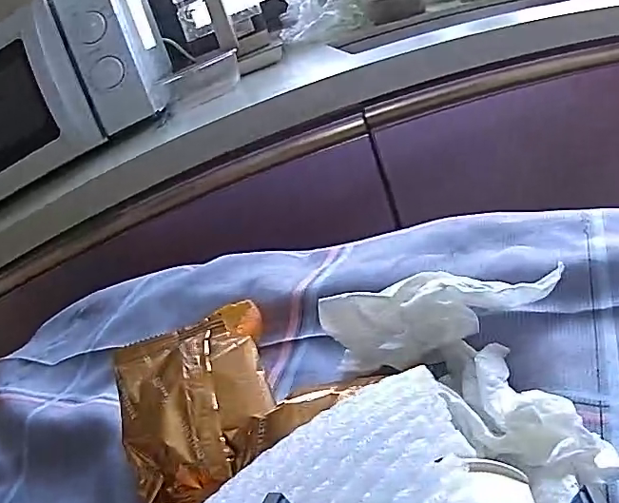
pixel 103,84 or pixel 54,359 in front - Pixel 54,359.
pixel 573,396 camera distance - 8.6 inches.
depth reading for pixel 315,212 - 27.1 inches.
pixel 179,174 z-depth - 26.0 inches.
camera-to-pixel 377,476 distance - 5.7 inches.
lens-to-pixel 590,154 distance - 27.0 inches.
